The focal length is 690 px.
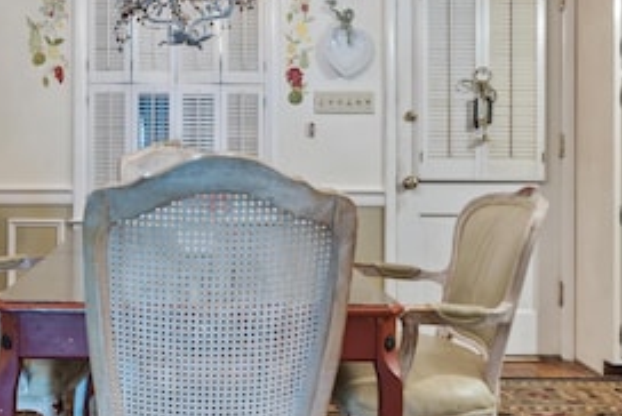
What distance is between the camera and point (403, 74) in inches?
145

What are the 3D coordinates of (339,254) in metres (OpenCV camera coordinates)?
(0.05, 0.08, 1.35)

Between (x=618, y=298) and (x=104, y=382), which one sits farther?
(x=618, y=298)

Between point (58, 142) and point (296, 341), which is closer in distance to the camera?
point (296, 341)

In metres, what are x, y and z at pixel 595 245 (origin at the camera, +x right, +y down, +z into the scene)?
(1.34, 0.16, 3.72)

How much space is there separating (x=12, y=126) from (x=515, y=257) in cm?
255

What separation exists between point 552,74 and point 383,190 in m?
1.06

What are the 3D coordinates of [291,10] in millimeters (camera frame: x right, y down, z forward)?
(-106, -1027, 3534)

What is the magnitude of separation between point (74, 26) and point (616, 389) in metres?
3.07

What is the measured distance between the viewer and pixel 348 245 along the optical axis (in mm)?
1348

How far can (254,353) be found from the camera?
1.37 m

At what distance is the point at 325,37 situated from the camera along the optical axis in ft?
11.8

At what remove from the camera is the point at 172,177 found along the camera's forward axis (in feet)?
4.02

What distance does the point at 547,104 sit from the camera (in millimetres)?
3818

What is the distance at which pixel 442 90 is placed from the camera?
372 cm

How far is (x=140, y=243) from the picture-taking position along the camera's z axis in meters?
1.26

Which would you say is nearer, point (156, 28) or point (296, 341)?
point (296, 341)

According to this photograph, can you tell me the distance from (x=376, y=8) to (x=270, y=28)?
55cm

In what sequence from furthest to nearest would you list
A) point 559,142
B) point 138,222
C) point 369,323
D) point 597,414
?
point 559,142
point 597,414
point 369,323
point 138,222

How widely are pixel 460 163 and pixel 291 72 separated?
100 cm

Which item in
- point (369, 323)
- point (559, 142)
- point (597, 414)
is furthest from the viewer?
point (559, 142)

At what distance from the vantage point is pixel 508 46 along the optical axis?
12.3ft

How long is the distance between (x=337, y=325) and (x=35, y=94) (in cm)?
261
